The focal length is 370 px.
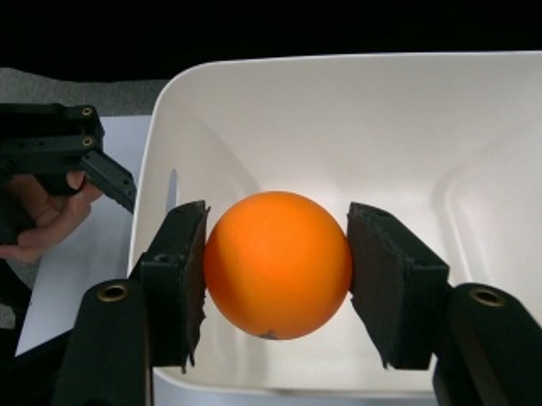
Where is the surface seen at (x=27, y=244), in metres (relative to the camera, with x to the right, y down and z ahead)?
(-0.163, 0.028, 0.232)

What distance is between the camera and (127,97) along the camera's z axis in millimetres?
1282

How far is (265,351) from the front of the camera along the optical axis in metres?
0.280

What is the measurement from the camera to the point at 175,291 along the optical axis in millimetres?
69

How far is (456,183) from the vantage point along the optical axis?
33.7 cm

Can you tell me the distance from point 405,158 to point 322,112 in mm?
95

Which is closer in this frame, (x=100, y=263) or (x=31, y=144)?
(x=31, y=144)

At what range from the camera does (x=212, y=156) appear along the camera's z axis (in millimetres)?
281

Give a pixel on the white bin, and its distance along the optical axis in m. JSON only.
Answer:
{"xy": [390, 58], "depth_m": 0.236}

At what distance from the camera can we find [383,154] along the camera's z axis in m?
0.315

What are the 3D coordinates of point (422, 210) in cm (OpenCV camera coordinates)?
(13.5, 0.7, 34.3)

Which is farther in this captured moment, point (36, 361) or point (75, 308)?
point (75, 308)

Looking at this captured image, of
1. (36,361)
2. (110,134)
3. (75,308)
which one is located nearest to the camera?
(36,361)

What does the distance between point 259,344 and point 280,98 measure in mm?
183

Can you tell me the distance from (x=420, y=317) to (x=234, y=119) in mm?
217

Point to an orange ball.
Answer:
(276,279)

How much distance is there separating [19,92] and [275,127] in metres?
1.473

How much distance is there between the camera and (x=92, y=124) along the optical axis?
0.203 meters

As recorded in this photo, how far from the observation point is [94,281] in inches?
12.00
